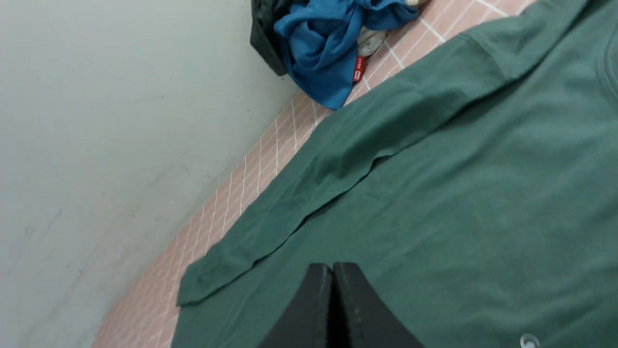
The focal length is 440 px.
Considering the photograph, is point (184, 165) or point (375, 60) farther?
point (184, 165)

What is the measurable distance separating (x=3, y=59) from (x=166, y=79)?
0.248 meters

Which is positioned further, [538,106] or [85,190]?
[85,190]

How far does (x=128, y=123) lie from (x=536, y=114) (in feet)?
2.281

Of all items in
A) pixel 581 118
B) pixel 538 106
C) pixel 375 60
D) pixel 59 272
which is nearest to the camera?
pixel 581 118

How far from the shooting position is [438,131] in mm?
383

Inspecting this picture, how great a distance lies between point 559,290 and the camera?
227 mm

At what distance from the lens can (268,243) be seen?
0.546 m

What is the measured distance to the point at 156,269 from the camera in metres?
0.939

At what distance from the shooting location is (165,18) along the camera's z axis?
69.2 centimetres

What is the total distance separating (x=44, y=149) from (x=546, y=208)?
0.833 meters

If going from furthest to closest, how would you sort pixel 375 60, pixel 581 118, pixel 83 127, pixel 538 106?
pixel 83 127, pixel 375 60, pixel 538 106, pixel 581 118

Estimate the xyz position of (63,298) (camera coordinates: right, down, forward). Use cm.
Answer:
(-59.1, 27.0, 102.0)

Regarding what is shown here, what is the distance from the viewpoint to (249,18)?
2.324ft

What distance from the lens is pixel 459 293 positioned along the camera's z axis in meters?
0.282

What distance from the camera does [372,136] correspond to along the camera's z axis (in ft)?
1.395

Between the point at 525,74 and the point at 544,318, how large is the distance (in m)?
0.176

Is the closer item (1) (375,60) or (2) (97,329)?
(1) (375,60)

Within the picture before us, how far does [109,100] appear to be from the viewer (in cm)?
75.8

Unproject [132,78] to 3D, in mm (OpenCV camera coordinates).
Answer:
(-313, -174, 740)

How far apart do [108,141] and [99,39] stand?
18.9 cm

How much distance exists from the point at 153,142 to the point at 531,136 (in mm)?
691

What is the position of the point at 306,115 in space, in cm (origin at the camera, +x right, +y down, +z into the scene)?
(-1.9, -10.8, 71.1)
